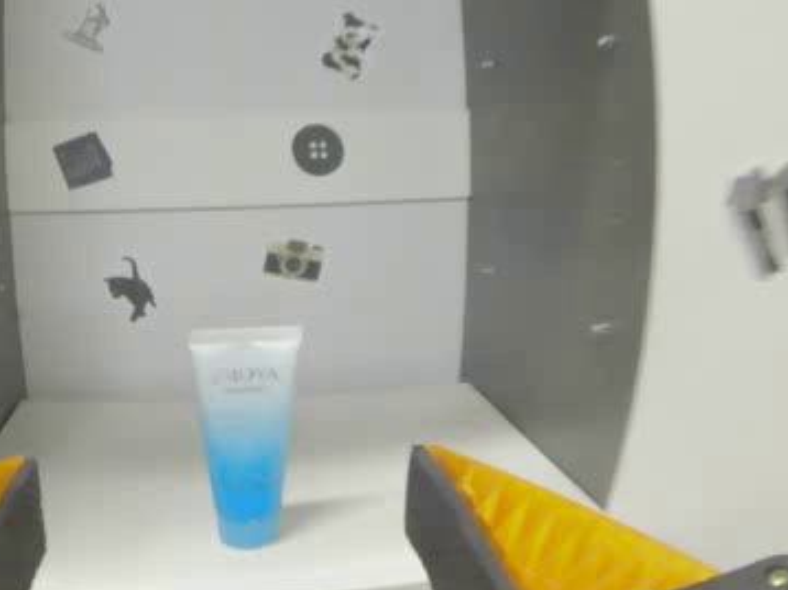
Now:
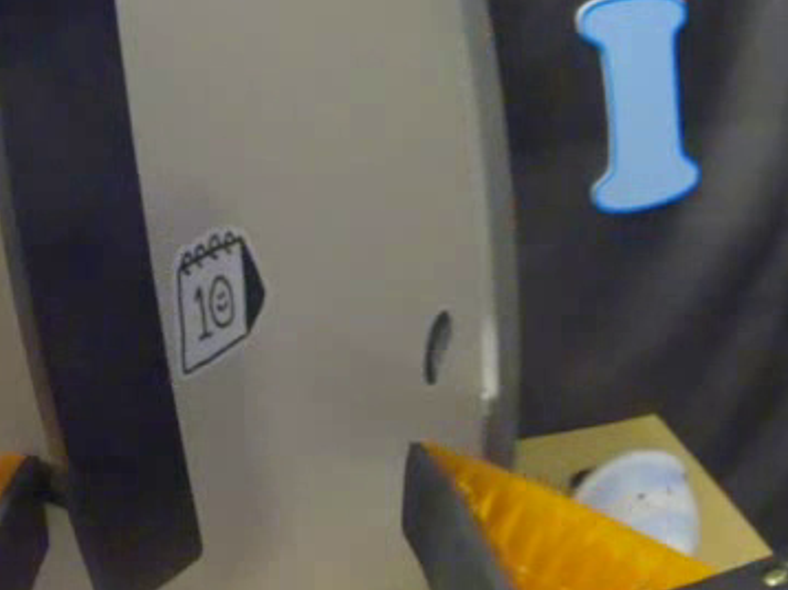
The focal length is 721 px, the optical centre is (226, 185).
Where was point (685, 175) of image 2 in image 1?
hidden
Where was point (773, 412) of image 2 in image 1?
hidden
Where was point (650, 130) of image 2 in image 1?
hidden
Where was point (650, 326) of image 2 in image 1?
hidden
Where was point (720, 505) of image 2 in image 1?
out of view
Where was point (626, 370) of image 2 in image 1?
hidden
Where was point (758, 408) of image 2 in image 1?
hidden
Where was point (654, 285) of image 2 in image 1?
hidden
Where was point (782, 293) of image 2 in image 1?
hidden
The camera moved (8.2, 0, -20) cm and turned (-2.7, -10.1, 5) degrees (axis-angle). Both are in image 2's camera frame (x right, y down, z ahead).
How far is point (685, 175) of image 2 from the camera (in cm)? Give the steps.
In image 1: hidden, so can't triangulate
Estimated depth ≈ 82.0 cm
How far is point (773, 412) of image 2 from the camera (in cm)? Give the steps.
In image 1: hidden, so can't triangulate
Estimated depth ≈ 85.5 cm
